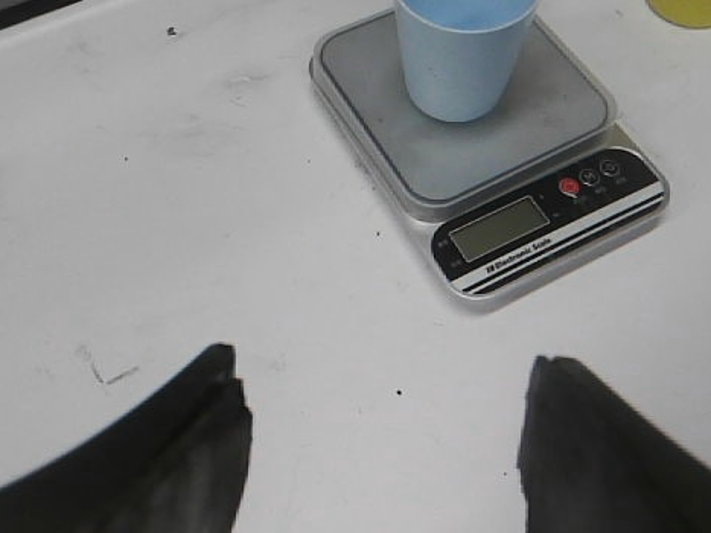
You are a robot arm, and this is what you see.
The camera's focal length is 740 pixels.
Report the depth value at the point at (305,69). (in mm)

About 496 millimeters.

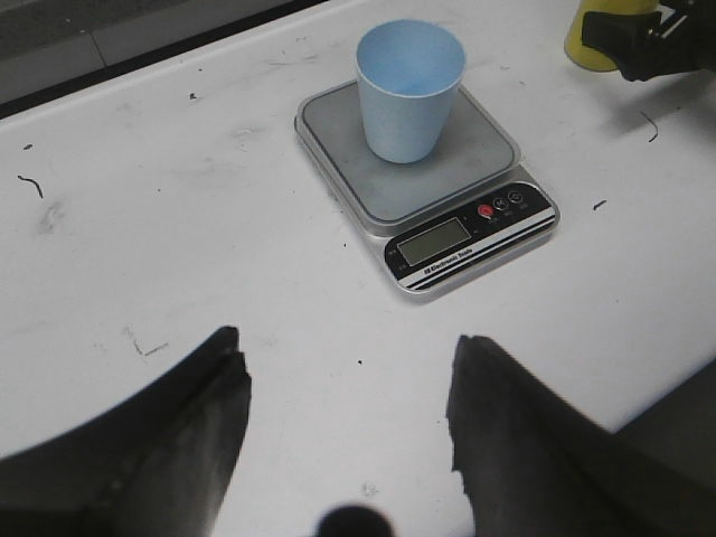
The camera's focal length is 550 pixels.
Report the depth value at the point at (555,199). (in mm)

About 459 millimeters.

